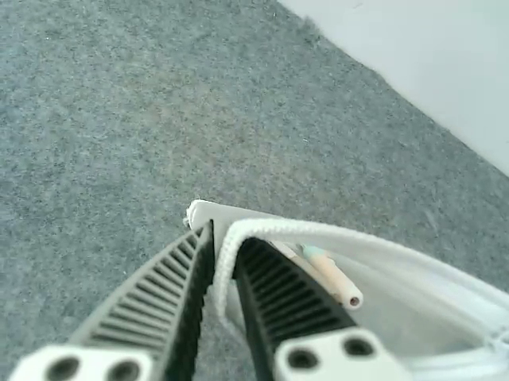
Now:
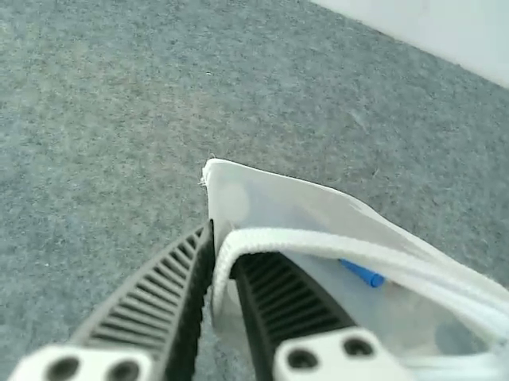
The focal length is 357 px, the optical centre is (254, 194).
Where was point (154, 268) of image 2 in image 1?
on the gripper
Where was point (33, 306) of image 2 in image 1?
[94, 300]
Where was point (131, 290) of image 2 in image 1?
on the gripper
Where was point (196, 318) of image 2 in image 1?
on the gripper
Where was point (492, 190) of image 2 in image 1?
out of view
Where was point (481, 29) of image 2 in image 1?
out of view
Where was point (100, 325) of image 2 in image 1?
on the gripper
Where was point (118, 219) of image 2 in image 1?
hidden
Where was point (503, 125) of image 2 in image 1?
out of view
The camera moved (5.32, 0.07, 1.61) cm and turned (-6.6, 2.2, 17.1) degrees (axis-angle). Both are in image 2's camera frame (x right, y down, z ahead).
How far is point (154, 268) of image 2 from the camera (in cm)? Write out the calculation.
In image 1: it moves with the camera, so can't triangulate
Estimated depth ≈ 10.7 cm
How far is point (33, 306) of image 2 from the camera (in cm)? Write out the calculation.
In image 1: (94, 300)
Lens distortion: small
With the camera's turn undone = (94, 300) rotated by (6.6, -2.2, -17.1) degrees = (115, 302)
Shift in x = 115 − 33 = 82 px
Pixels from centre = 115 − 254 = -139 px
Depth = (focal length × move right − pixels from centre × move ahead) ÷ shift = (357 × 5.32 − (-139) × 1.61) ÷ 82 = (1899.24 − (-223.79)) ÷ 82 = 2123.03 ÷ 82 = 25.9 cm
